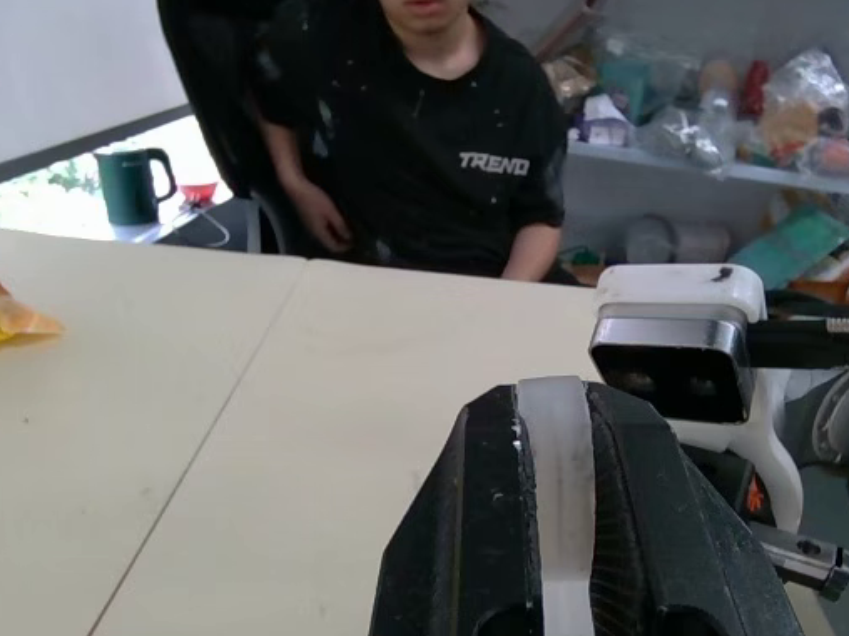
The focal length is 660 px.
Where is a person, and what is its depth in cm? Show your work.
Position in the image: (435, 104)
Edge pixels: (261, 129), (564, 113)
Size in the image = sqrt((564 - 261)**2 + (129 - 113)**2) = 303 px
True size ~ 47.9 cm
Distance from the camera = focal length * true size / size in the image = 660 * 47.9 / 303 = 104.3 cm
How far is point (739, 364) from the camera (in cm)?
17.3
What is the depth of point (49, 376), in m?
0.467
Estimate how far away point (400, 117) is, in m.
0.961
